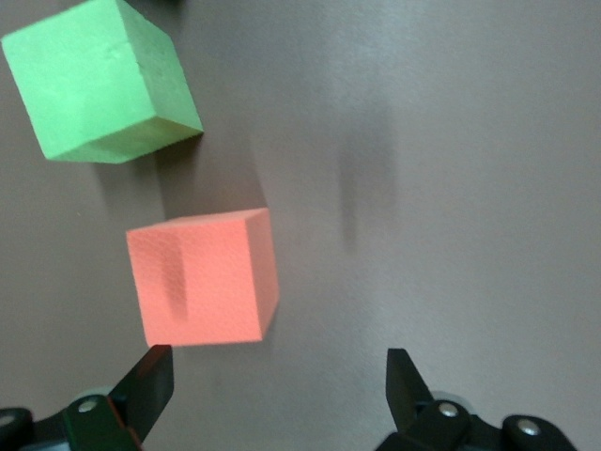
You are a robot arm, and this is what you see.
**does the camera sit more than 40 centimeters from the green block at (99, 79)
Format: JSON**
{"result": false}

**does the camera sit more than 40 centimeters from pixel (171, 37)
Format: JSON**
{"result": false}

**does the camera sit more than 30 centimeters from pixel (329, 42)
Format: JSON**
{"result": false}

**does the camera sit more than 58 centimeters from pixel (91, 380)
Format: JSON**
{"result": false}

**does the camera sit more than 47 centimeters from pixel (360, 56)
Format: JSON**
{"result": false}

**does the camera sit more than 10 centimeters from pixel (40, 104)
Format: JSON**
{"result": true}

